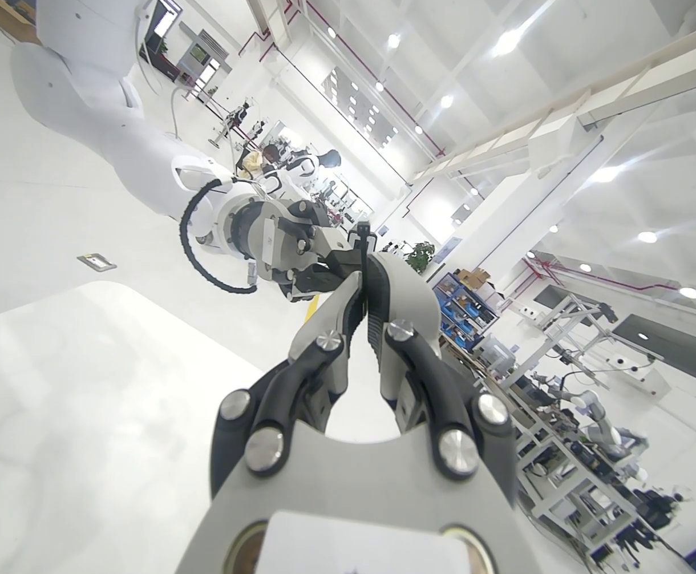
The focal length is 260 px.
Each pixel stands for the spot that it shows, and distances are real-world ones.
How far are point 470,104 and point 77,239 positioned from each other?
405.54 inches

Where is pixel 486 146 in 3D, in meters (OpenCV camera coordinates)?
(4.575, -4.624, 7.723)

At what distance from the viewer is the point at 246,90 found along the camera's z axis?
941.9 cm

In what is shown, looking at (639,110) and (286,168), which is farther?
(639,110)

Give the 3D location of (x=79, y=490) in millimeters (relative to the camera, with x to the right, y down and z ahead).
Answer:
(-308, 233, 329)

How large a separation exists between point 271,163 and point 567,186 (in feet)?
20.07

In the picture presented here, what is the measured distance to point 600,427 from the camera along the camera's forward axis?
269.1 cm

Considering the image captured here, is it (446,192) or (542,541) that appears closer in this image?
(542,541)

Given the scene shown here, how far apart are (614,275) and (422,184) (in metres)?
7.93

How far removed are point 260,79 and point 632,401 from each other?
57.809 ft

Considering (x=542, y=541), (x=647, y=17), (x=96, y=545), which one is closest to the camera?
(x=96, y=545)

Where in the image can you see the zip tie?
(364, 238)

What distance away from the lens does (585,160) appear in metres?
4.94

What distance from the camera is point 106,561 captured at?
305mm

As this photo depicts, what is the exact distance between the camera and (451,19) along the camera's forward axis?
6069mm

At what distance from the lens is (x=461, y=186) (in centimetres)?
1012.3

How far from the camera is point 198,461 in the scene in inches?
17.20

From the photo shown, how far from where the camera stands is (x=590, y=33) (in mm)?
4441
